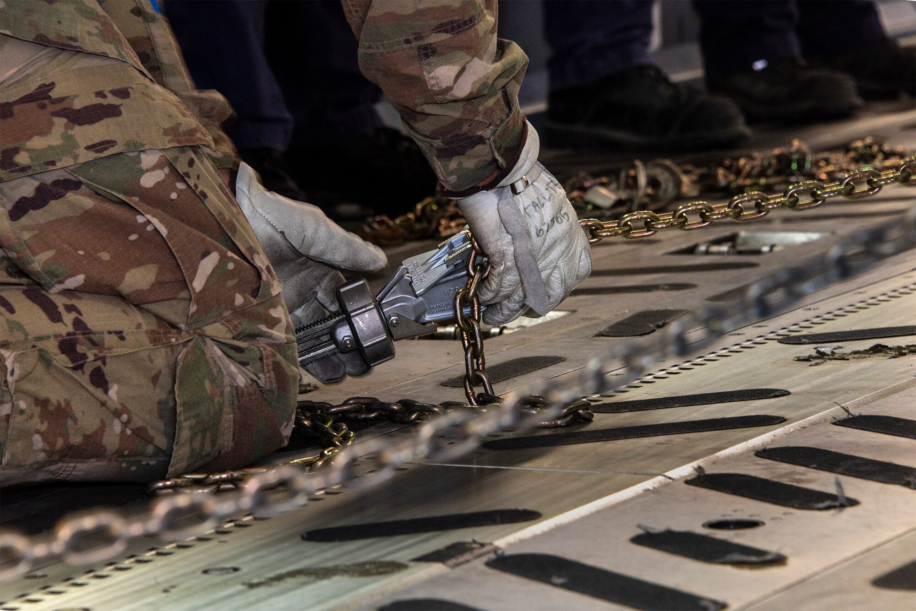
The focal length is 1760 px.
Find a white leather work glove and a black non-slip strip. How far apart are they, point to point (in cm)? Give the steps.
White leather work glove: at (307, 260), depth ≈ 148.2 cm
Black non-slip strip: at (636, 431), depth ≈ 136.5 cm
Difference in the image plane ≈ 29.8 cm
Depth difference = 148.2 - 136.5 = 11.7 cm
Distance = √(difference in the image plane² + depth difference²) = √(29.8² + 11.7²) = 32.0 cm
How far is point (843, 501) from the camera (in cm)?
118.1
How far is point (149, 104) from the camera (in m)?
1.312
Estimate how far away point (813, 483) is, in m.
1.217
